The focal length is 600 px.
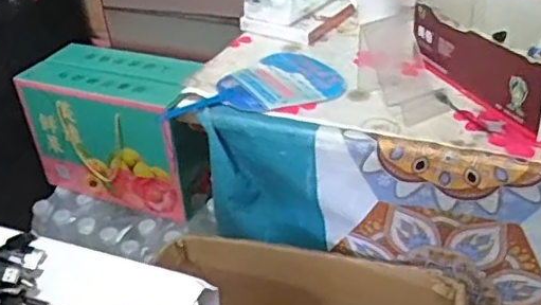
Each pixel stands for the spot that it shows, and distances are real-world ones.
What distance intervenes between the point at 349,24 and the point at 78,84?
463 millimetres

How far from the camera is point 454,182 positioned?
696mm

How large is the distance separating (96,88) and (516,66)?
65.3 cm

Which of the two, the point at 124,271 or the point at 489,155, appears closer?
the point at 124,271

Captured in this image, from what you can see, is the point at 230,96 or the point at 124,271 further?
the point at 230,96

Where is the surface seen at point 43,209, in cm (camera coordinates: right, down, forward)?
(-43.3, 10.8, 114.7)

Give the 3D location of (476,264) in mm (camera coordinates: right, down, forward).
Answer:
(255, 138, 756)

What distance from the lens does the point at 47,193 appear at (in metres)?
1.186

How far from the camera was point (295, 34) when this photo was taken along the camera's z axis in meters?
0.914

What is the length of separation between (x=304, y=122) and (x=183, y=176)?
34.5cm

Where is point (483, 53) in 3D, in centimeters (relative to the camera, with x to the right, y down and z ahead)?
(24.9, -11.6, 71.2)

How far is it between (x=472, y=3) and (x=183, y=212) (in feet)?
1.897

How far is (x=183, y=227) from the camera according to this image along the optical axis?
42.11 inches

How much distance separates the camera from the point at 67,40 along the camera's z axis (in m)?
1.155

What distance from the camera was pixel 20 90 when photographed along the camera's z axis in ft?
3.503

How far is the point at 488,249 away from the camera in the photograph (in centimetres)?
73.7

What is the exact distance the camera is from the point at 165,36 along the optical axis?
3.538 ft

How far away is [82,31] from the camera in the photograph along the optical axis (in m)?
1.193

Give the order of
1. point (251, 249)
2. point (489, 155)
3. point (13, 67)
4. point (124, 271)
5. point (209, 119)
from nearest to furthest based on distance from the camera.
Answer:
1. point (124, 271)
2. point (489, 155)
3. point (209, 119)
4. point (251, 249)
5. point (13, 67)

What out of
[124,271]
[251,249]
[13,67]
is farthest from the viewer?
[13,67]

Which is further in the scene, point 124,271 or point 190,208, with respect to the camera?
point 190,208

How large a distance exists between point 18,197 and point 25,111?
0.182 m

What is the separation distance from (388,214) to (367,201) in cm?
3.0
